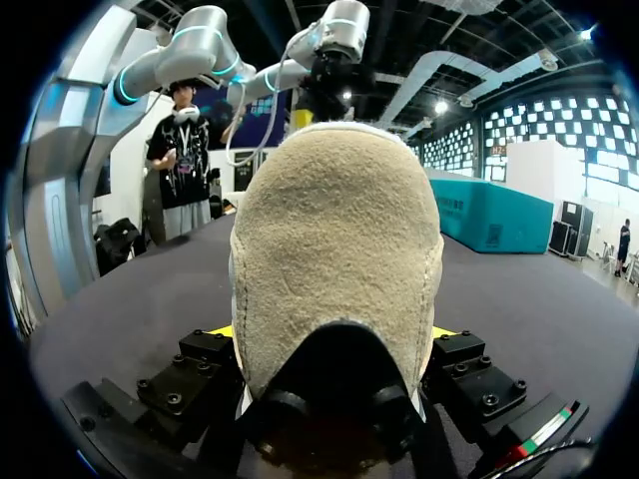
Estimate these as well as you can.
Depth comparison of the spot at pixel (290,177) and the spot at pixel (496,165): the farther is the spot at pixel (496,165).
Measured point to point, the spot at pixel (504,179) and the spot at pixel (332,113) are six hundred eight centimetres apart.
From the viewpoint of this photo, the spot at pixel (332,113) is thirty-three centimetres away.
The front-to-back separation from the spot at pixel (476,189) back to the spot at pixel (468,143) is four hundred thirty-five centimetres.
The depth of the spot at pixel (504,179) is four hundred two centimetres.
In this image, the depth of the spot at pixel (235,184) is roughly four hundred thirty-one centimetres.
